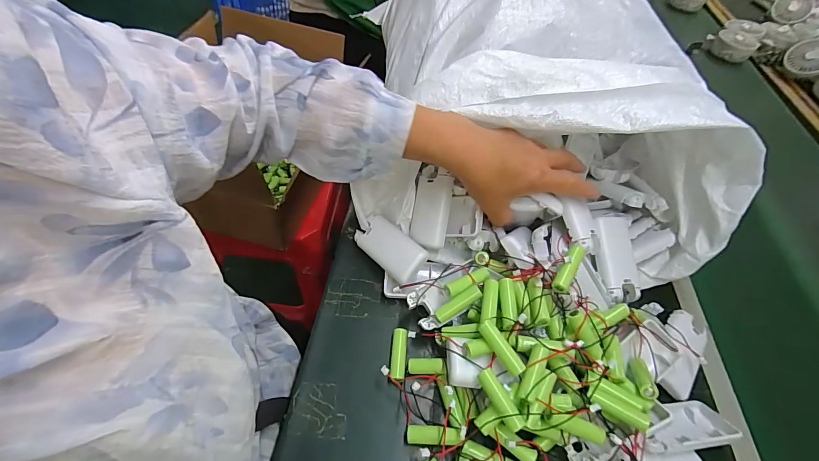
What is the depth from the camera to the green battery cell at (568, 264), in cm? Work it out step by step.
Edges: (580, 244), (557, 291)
Actual span parallel to the image plane ≈ 4.9 cm
Span in the image = sqrt((580 - 557)^2 + (291 - 244)^2) = 52 px
Focal length ≈ 370 px
Depth = focal length * actual span / span in the image = 370 * 4.9 / 52 = 34.9 cm
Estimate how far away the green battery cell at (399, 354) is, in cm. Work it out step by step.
Edges: (401, 327), (396, 380)
Actual span parallel to the image plane ≈ 5.2 cm
Span in the image = sqrt((401 - 396)^2 + (380 - 327)^2) = 53 px
Depth = focal length * actual span / span in the image = 370 * 5.2 / 53 = 36.3 cm
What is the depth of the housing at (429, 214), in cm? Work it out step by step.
Edges: (440, 169), (426, 248)
Actual span parallel to the image plane ≈ 9.1 cm
Span in the image = sqrt((440 - 426)^2 + (248 - 169)^2) = 80 px
Depth = focal length * actual span / span in the image = 370 * 9.1 / 80 = 42.1 cm
